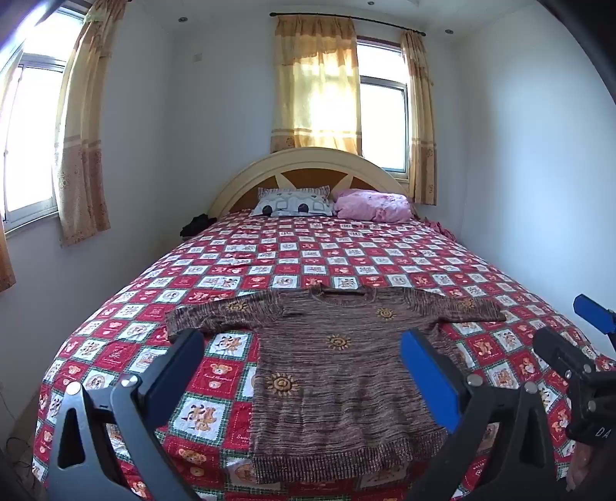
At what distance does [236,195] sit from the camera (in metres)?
1.954

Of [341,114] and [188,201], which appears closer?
[341,114]

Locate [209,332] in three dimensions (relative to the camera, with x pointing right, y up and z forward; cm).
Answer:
(-20.5, -15.6, 48.3)

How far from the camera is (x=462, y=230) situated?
2.064 m

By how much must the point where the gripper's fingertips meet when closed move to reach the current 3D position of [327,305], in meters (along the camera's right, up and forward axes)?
(0.067, -0.075, 0.470)

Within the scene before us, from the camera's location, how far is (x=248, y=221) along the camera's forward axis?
5.038ft

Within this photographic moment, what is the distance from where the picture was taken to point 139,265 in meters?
1.581

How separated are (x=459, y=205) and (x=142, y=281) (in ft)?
8.749

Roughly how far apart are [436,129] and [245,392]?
97.73 inches

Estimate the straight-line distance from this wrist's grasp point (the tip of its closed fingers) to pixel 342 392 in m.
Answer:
0.281

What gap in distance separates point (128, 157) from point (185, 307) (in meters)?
1.543

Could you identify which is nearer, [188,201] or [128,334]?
[128,334]

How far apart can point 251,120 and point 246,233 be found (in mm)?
1184

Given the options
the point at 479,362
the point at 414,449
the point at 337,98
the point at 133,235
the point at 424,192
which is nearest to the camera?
the point at 414,449

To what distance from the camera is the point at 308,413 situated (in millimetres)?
302

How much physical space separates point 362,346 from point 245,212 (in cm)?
167.0

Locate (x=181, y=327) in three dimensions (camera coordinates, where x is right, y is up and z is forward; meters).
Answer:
(-0.279, -0.151, 0.485)

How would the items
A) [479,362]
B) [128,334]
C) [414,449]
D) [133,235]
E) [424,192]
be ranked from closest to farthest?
[414,449] → [479,362] → [128,334] → [133,235] → [424,192]

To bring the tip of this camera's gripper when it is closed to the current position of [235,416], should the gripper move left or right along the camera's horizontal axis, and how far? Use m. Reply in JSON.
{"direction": "left", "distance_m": 0.101}

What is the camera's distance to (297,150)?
1817 mm

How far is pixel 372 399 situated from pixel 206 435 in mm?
263

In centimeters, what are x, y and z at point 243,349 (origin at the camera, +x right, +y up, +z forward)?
(-11.7, -17.5, 44.5)

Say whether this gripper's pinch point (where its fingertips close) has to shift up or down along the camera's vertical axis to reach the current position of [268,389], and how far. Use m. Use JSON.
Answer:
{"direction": "down", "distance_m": 0.173}

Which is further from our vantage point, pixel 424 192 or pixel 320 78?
pixel 424 192

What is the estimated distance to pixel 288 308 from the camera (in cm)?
57.6

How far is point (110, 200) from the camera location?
3.897 feet

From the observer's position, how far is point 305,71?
61.92 inches
